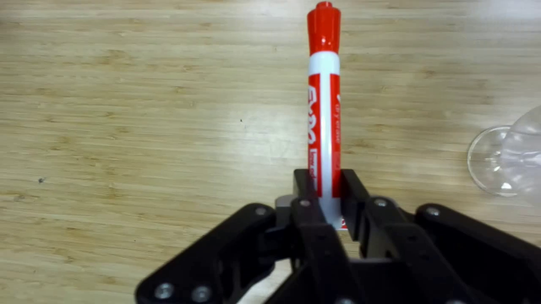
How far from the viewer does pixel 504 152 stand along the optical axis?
28.5 cm

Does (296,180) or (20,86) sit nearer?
(296,180)

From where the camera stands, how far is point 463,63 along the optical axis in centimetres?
29.6

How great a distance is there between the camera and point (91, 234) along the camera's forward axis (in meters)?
0.341

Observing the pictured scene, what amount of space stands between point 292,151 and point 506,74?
0.213 metres

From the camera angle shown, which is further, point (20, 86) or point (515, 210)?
point (20, 86)

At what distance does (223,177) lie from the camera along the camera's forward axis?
32.3cm

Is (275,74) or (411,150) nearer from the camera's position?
(411,150)

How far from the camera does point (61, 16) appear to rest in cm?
36.0

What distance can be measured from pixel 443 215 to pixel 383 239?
0.030 metres

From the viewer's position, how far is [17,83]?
0.363 meters

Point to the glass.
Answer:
(523, 156)

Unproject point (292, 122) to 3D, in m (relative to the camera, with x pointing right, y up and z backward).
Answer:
(0.022, 0.032, -0.316)

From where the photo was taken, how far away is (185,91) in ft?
1.092

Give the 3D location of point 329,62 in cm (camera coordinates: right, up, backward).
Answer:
(3.0, 4.8, -16.2)

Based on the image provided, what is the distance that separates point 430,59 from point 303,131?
141 millimetres

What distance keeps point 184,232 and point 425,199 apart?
0.244 m

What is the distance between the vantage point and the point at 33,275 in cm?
34.8
